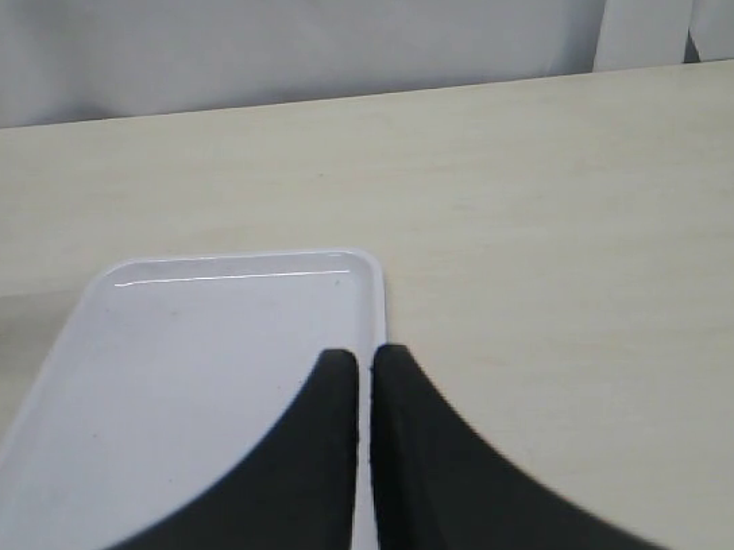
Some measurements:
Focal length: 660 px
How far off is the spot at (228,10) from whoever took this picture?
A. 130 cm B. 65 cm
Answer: B.
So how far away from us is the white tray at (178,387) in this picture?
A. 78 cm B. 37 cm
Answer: B.
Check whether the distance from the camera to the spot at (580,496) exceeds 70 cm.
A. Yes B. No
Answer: B.
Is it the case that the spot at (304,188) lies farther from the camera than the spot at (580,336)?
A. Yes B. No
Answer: A.
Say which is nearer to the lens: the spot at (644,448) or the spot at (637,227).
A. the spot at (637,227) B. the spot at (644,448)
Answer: B.
